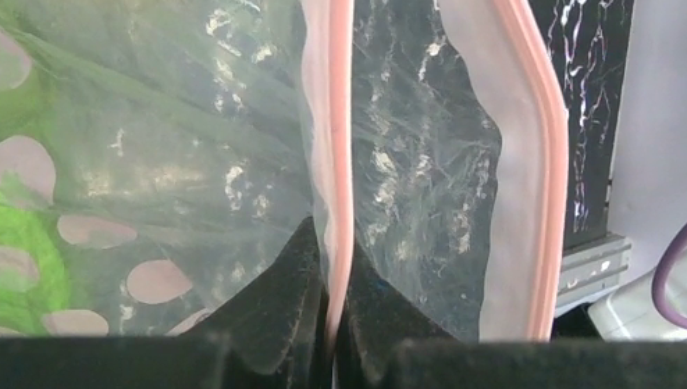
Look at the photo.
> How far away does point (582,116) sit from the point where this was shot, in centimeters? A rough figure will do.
67 centimeters
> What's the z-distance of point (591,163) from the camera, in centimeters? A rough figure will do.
71 centimeters
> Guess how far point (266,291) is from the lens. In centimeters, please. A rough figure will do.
10 centimeters
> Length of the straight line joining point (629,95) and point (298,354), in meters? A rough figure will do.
0.76 meters
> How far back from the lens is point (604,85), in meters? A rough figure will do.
0.69 meters
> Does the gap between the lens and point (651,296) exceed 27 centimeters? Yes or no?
yes
